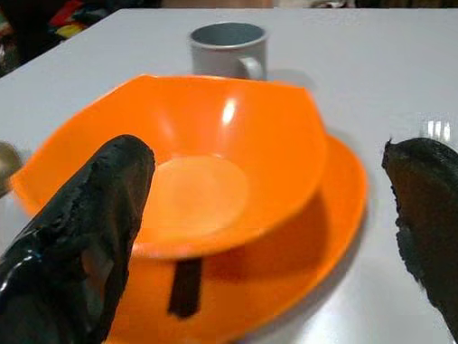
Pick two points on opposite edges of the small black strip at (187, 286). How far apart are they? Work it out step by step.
Real span ≈ 1.6 cm
Edges: (173, 284), (201, 289)
Span in the image = √((201 − 173)² + (289 − 284)²) = 28 px
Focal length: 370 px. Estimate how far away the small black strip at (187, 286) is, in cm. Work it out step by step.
Distance from the camera = focal length × real span ÷ span in the image = 370 × 1.6 ÷ 28 = 21.1 cm
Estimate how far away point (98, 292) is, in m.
0.068
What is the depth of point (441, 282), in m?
0.077
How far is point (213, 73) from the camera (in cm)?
34.7
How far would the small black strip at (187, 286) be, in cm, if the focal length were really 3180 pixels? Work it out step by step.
Distance from the camera = focal length × real span ÷ span in the image = 3180 × 1.6 ÷ 28 = 181.7 cm
